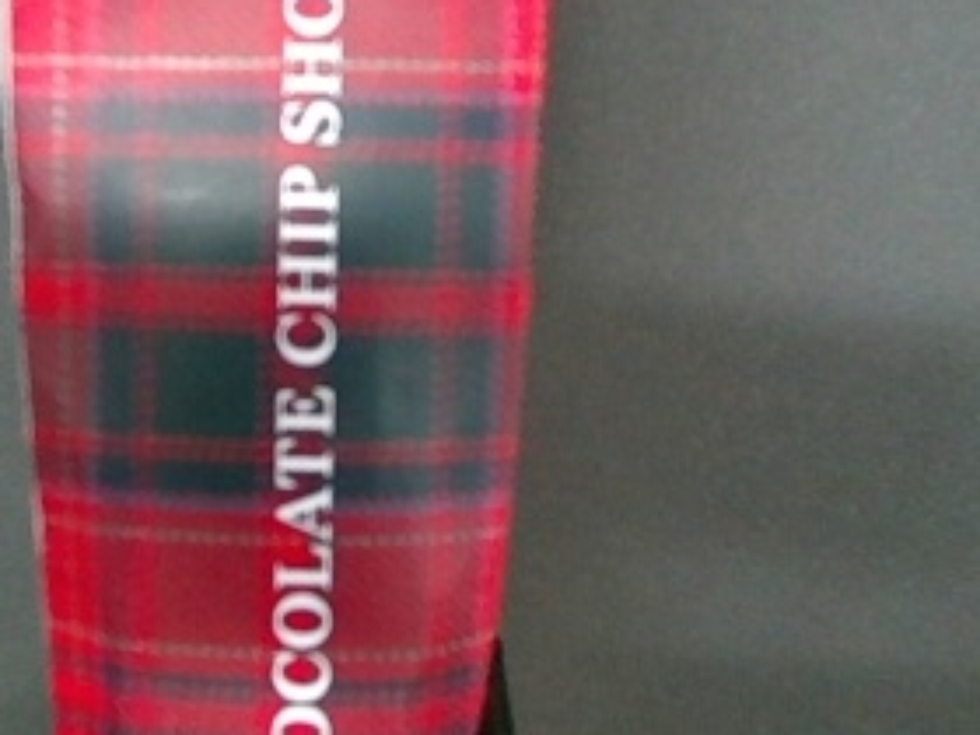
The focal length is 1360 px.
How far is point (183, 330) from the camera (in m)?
0.09
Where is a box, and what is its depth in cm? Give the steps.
Position in the image: (271, 96)
Endpoints: (19, 271), (530, 271)
Size in the image = 530 − 19 = 511 px
Actual size ≈ 3.5 cm
Depth = focal length × actual size ÷ size in the image = 1360 × 3.5 ÷ 511 = 9.3 cm
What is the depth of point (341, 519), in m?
0.10
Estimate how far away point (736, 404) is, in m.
0.18
